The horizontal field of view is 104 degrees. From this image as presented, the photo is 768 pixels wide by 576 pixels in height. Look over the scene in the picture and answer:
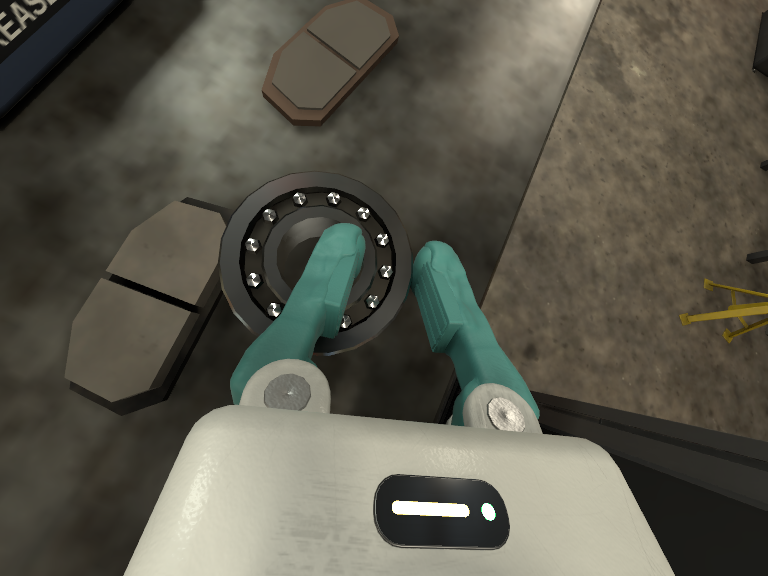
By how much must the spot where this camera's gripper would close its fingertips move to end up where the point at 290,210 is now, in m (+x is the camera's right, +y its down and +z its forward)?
(-0.038, -0.017, -0.005)

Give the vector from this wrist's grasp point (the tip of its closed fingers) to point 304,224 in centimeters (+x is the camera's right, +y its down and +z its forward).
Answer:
(-3.3, -1.2, -0.4)

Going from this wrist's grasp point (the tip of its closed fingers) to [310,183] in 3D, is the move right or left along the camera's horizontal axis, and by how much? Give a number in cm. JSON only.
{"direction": "left", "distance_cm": 3.0}

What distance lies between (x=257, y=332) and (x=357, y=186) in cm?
6.7

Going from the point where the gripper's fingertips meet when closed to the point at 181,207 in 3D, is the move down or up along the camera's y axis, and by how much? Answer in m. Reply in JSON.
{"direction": "up", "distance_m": 0.032}

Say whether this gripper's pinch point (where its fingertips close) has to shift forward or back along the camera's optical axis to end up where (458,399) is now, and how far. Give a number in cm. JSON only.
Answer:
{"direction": "back", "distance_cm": 4.0}

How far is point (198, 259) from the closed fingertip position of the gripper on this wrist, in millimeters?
110

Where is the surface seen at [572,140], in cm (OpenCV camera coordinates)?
(88.8, -69.5, 142.4)

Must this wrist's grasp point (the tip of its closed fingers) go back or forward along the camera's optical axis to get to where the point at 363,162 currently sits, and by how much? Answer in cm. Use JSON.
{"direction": "forward", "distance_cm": 9.1}

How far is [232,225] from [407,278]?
0.067 meters

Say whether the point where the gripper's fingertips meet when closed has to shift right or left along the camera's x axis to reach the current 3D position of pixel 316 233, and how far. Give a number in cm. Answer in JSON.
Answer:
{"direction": "left", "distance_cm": 3.1}

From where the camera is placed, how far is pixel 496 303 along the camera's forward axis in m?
1.190

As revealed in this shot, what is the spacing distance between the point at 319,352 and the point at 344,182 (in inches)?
2.61

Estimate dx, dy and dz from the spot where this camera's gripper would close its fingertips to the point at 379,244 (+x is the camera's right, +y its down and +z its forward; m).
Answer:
(-0.003, -0.005, -0.003)

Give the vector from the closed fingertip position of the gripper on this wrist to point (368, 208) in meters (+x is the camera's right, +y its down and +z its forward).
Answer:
(-0.008, -0.020, 0.001)

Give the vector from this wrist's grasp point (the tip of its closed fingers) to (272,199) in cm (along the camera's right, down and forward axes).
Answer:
(-4.3, -2.1, -0.9)

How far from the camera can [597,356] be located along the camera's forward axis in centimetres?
123.5

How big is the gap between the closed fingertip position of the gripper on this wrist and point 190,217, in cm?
12.0

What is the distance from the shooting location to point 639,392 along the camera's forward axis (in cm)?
124.3

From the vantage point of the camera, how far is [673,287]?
138.0cm
